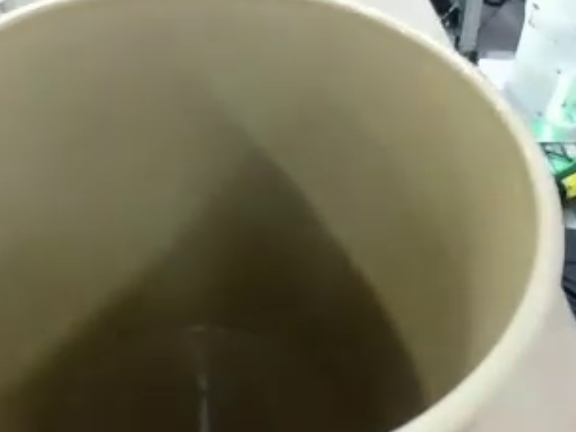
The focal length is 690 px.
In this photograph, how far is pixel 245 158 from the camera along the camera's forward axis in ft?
0.443

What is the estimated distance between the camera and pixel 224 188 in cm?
13.9

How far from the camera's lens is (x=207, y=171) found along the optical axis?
0.137m

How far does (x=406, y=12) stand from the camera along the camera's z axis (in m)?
0.953

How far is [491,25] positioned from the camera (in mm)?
2921

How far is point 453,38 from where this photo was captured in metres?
2.594

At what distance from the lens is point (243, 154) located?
0.440 ft

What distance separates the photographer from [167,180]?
13.7 centimetres

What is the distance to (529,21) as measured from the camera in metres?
0.947
